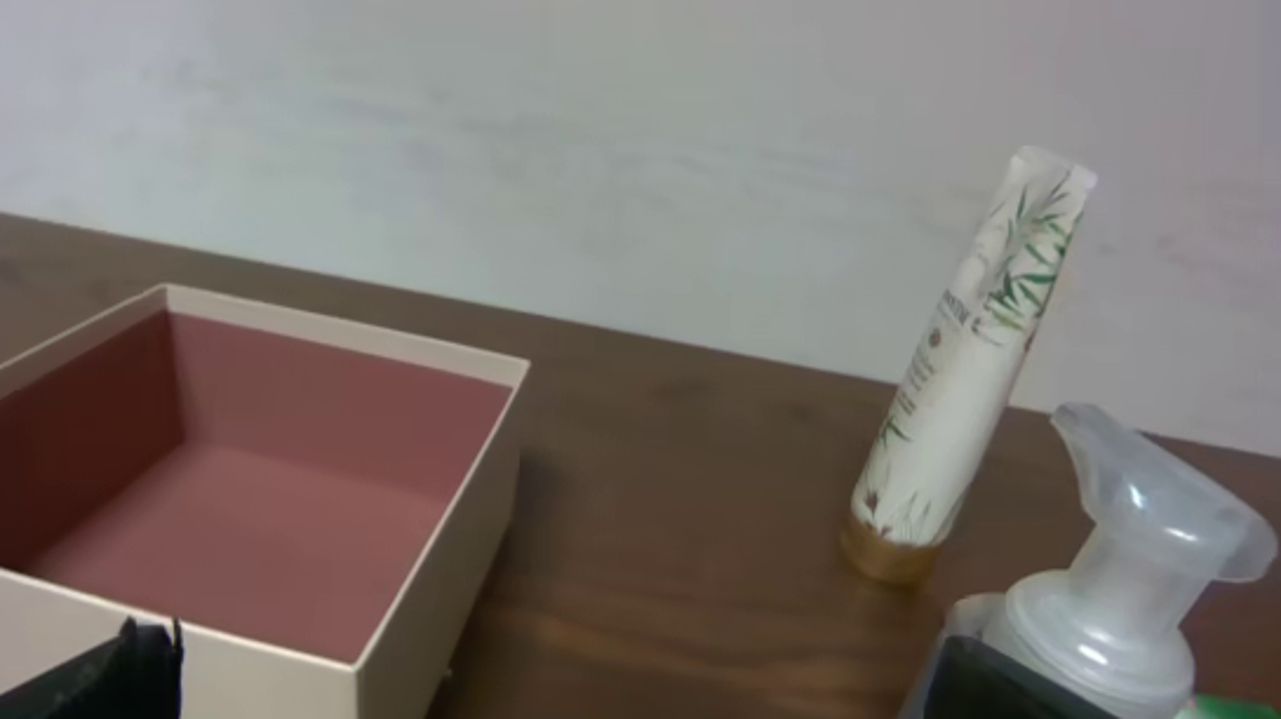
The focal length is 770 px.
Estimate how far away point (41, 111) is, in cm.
61.8
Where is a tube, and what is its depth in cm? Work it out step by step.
Pixel: (936, 431)
Endpoints: (871, 577), (1057, 156)
Size in the image = √((1057 - 871)² + (577 - 156)²) = 460 px
Real size ≈ 20.5 cm
Depth = focal length · real size / size in the image = 770 · 20.5 / 460 = 34.3 cm
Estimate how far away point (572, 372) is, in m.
0.54
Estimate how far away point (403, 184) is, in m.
0.59
